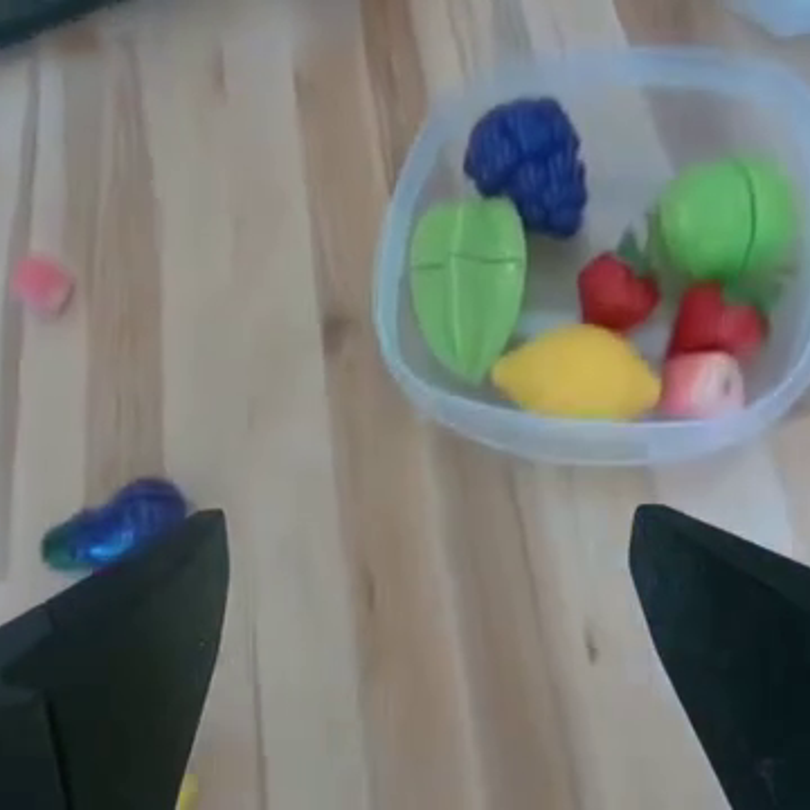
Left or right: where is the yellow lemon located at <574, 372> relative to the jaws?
Confirmed: right.
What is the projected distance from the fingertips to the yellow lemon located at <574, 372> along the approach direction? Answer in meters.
Something like 0.16 meters.
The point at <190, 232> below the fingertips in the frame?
No.
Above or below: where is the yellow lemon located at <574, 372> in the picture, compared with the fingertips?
In the picture, the yellow lemon located at <574, 372> is above the fingertips.
